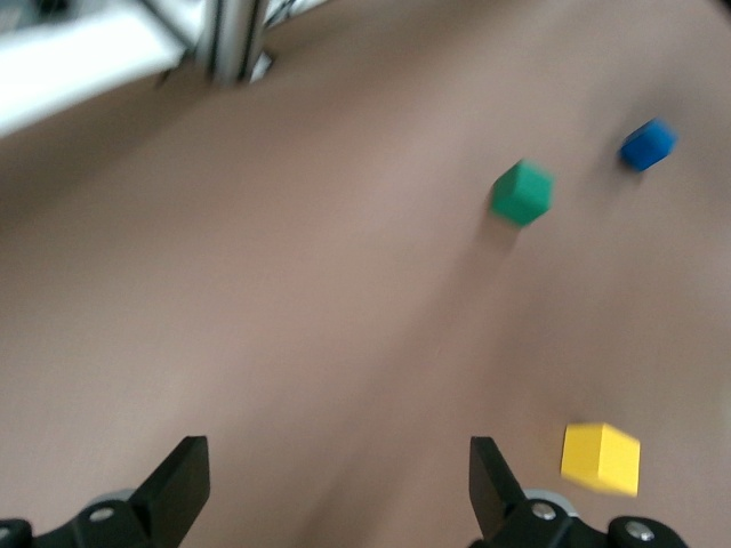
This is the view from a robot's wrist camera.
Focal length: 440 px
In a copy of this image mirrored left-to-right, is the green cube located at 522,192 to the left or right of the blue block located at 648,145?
right
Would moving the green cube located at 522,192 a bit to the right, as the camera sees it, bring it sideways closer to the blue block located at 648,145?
yes
